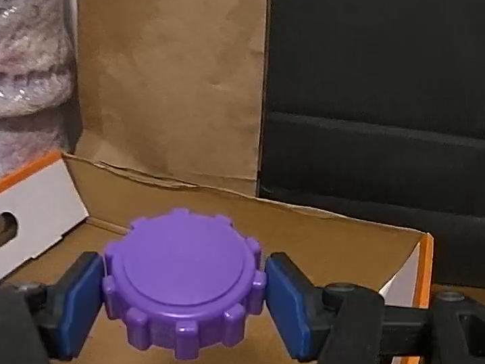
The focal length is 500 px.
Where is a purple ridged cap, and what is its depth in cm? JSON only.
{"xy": [185, 281], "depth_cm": 13.1}
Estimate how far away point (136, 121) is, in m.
0.47
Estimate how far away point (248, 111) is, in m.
0.42
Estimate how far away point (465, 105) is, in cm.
32.1
